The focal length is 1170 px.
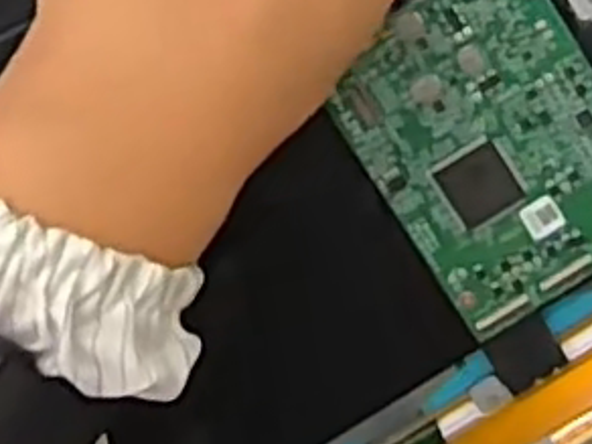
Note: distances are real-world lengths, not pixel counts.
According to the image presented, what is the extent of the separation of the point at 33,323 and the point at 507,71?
0.150m

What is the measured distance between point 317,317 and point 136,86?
288mm

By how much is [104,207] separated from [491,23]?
0.132m

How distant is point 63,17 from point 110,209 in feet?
0.142

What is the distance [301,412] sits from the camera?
51.7 centimetres

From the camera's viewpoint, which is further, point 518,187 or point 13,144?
point 518,187

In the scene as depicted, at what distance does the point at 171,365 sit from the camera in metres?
0.256

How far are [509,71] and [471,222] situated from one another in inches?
1.76

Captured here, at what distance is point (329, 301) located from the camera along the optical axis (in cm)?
52.0

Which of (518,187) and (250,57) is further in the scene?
(518,187)

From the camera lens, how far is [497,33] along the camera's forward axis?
0.322m

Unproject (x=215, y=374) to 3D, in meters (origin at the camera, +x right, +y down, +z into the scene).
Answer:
(-0.032, 0.063, 0.510)

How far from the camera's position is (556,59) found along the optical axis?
0.322 meters

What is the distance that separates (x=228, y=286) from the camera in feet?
1.671

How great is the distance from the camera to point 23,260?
0.790 ft

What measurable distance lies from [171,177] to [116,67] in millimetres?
25

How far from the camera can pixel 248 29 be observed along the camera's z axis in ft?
0.816

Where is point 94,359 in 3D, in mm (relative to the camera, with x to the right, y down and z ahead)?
(-40, 27, 248)

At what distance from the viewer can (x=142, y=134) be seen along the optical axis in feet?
0.801

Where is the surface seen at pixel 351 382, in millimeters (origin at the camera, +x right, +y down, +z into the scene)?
(25, 70, 521)
